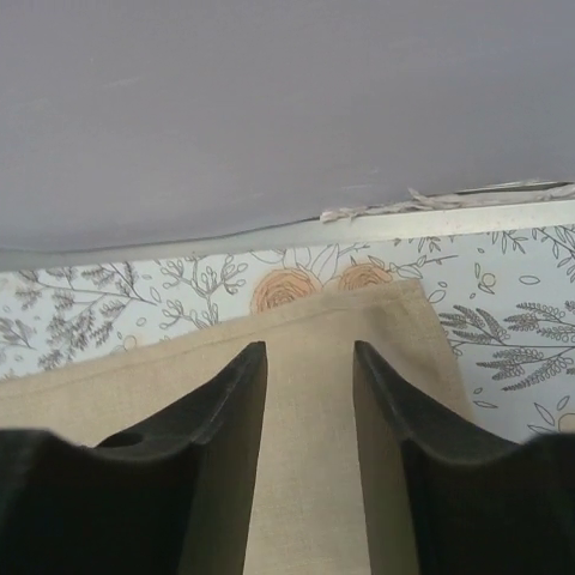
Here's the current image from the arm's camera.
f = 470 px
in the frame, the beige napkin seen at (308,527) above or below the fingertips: below
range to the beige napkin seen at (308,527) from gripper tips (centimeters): 10.5
